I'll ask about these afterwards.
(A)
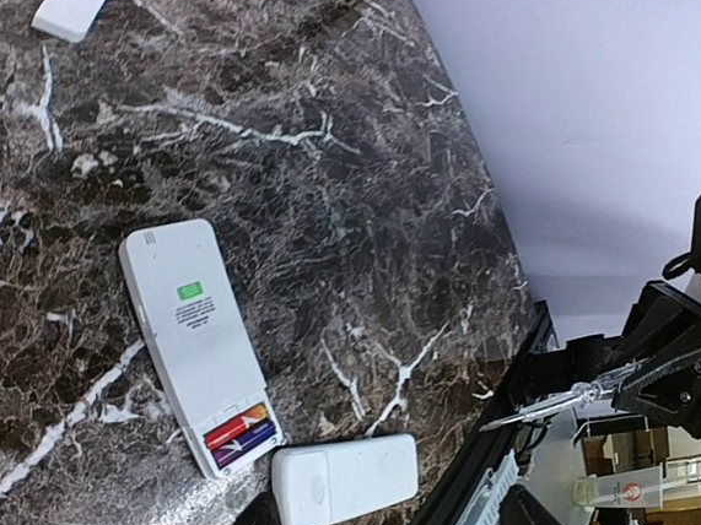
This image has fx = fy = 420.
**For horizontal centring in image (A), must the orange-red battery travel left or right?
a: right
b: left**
a

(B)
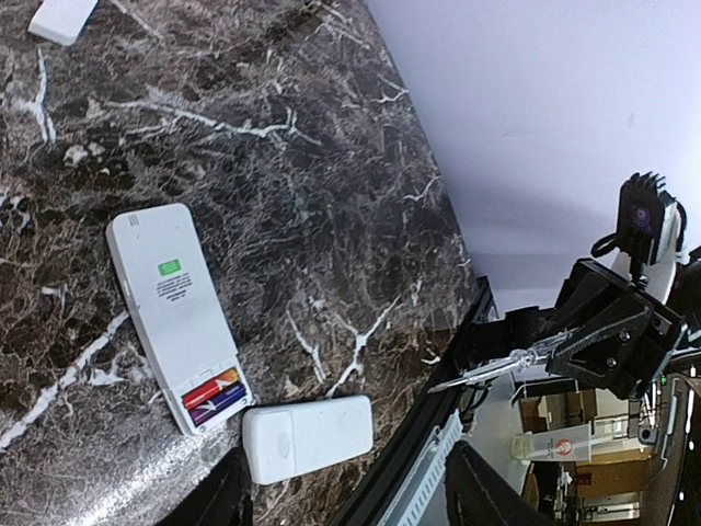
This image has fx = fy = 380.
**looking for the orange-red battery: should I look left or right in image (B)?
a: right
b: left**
b

